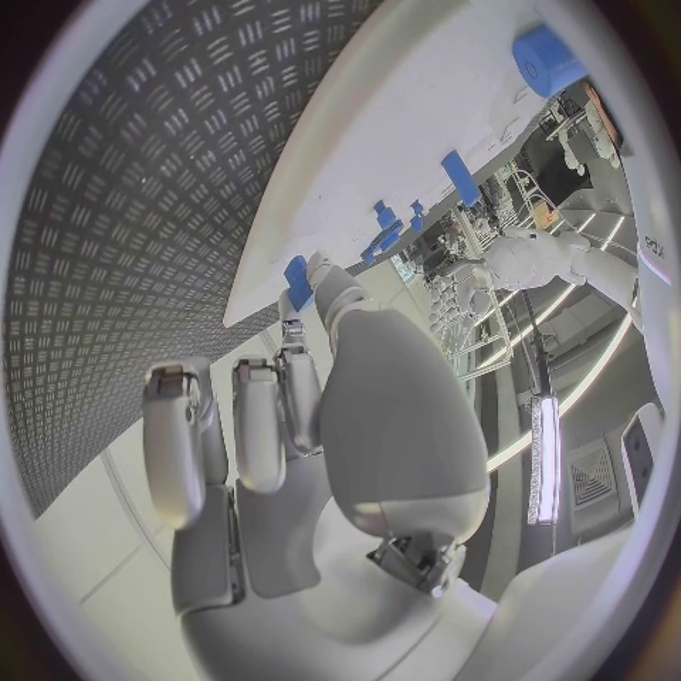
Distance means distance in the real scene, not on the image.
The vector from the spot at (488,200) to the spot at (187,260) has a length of 40in.
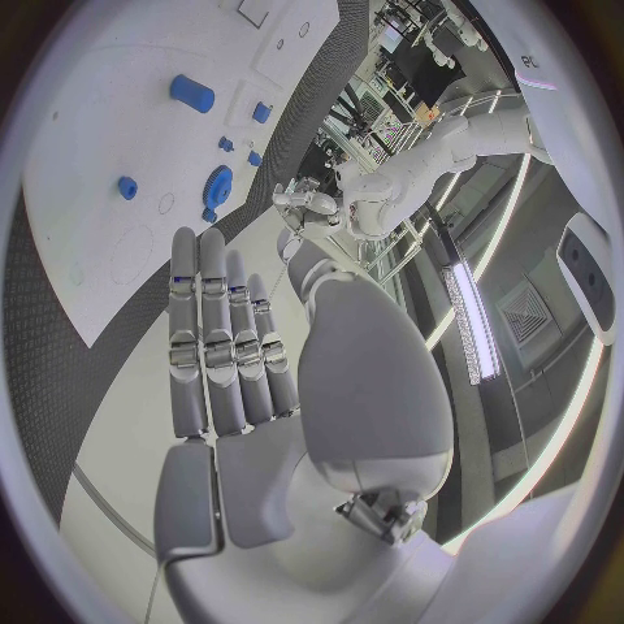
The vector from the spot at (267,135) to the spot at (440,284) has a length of 115in.
